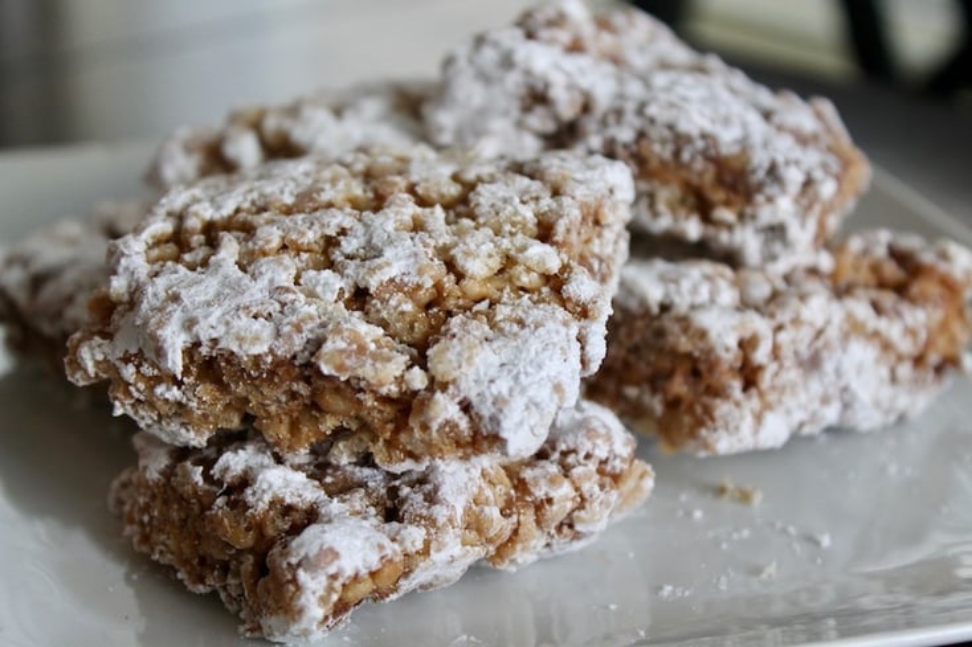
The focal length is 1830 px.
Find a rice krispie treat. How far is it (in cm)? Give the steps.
Pixel: (366, 303)
Opposite edges: (72, 339), (616, 271)
Span in pixels = sqrt((616 - 72)^2 + (339 - 271)^2) = 548 px
Physical span ≈ 6.0 cm
Depth = focal length * physical span / span in pixels = 1830 * 6.0 / 548 = 20.0 cm
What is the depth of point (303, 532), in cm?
19.2
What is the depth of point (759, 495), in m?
0.23
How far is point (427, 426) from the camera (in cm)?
19.0
